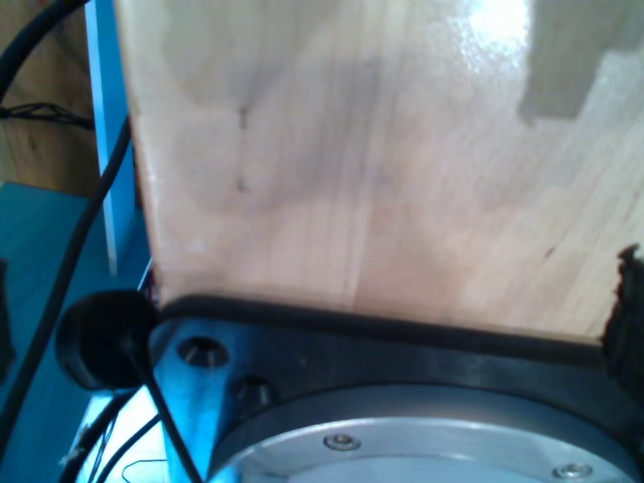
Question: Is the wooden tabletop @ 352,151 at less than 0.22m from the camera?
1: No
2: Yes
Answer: 2

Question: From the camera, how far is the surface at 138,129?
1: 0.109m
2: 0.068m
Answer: 1

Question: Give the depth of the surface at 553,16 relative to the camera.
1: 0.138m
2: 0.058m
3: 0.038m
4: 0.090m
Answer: 4

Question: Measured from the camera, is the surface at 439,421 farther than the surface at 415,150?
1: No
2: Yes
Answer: 2

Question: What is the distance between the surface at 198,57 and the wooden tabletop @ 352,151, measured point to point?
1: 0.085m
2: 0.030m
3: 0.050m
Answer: 2

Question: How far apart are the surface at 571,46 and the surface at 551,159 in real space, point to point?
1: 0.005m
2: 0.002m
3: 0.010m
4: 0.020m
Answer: 4

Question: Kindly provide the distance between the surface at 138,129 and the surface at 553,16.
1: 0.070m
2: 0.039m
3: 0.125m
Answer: 1

